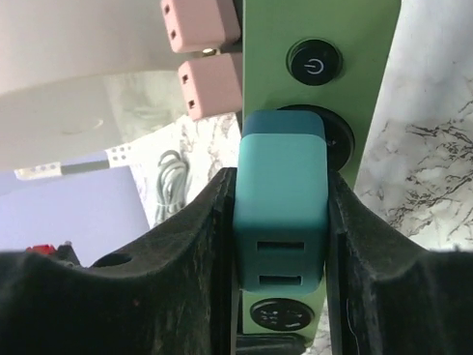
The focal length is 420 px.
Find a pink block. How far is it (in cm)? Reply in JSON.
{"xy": [198, 7], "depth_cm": 28.7}
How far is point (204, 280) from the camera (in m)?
0.078
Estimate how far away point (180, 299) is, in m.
0.061
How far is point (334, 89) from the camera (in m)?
0.134
